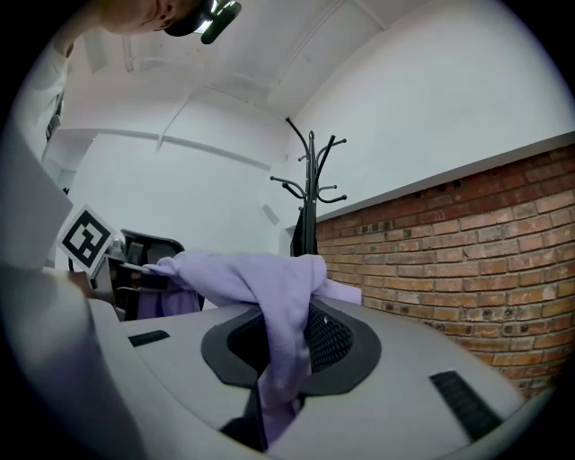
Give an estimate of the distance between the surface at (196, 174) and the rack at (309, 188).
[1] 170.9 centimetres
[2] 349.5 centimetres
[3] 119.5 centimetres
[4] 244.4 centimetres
3

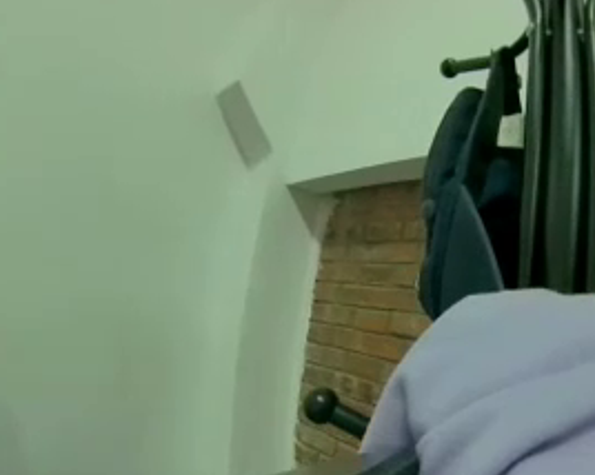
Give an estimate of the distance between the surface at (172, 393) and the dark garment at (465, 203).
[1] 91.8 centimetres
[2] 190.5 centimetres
1

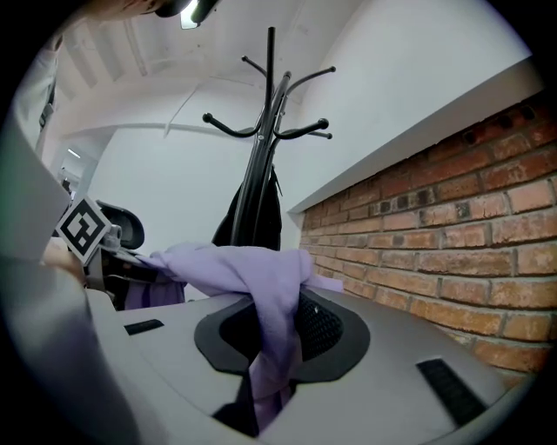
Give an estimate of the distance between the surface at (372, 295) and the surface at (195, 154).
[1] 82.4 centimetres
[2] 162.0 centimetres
2

